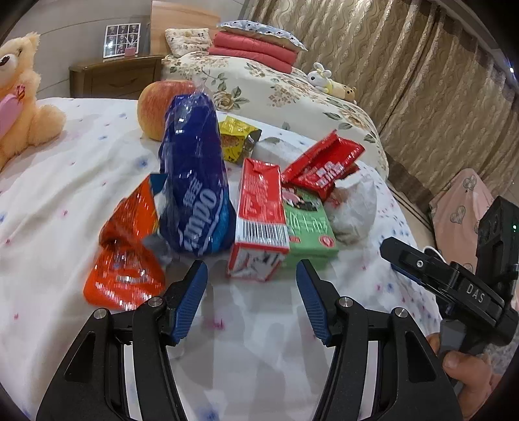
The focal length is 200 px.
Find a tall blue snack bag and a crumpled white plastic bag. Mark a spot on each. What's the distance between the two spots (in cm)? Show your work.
Tall blue snack bag: pixel (198, 185), depth: about 10.6 cm
Crumpled white plastic bag: pixel (354, 207), depth: about 16.6 cm
Difference in the image plane: about 12.4 cm
Depth difference = 16.6 - 10.6 = 6.0 cm
Straight-line distance = sqrt(difference in the image plane^2 + depth difference^2) = sqrt(12.4^2 + 6.0^2) = 13.8 cm
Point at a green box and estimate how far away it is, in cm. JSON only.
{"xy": [308, 227], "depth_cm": 14.9}
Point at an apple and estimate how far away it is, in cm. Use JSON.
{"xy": [156, 107], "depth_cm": 17.6}
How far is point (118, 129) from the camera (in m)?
0.22
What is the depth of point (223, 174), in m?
0.12
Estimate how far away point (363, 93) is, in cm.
140.5
